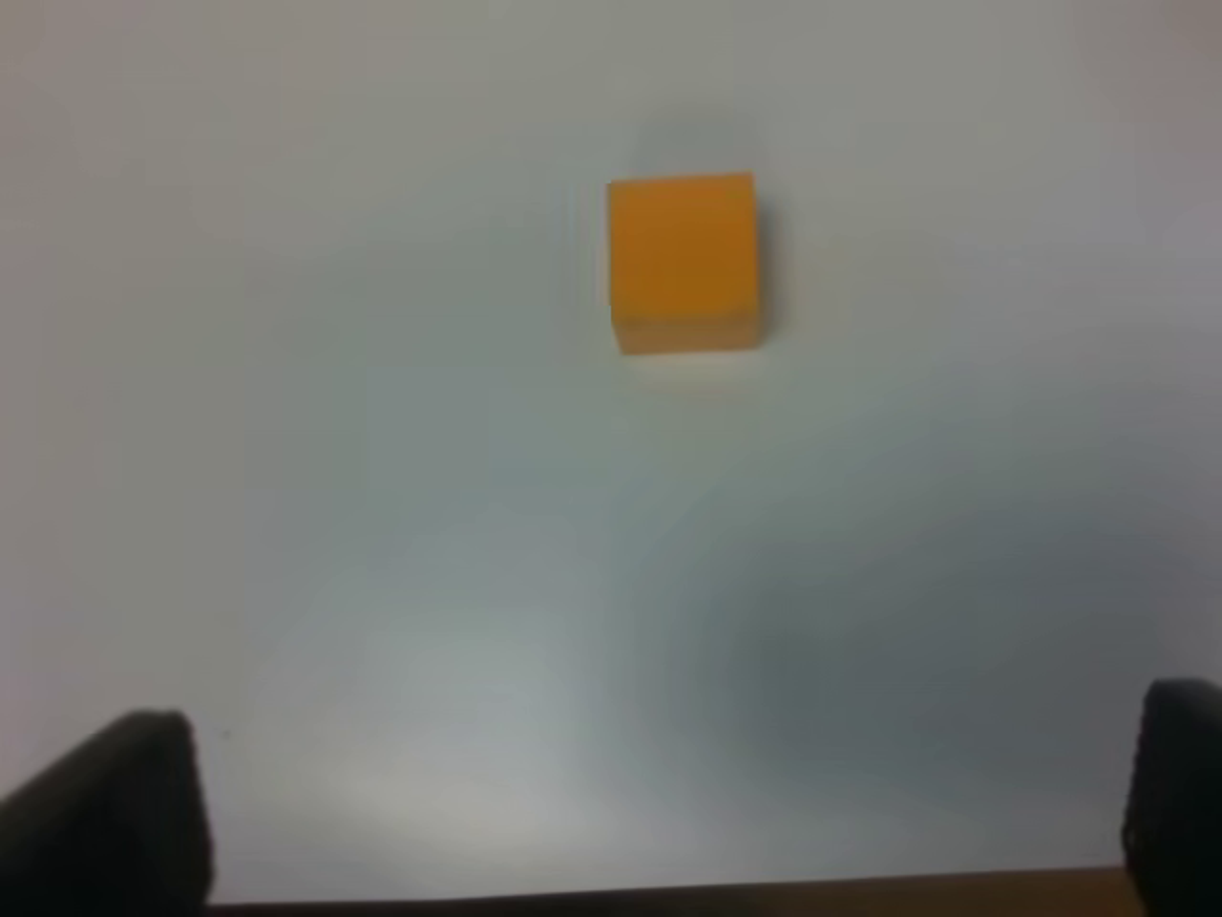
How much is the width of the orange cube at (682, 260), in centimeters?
4.1
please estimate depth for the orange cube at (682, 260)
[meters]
0.307
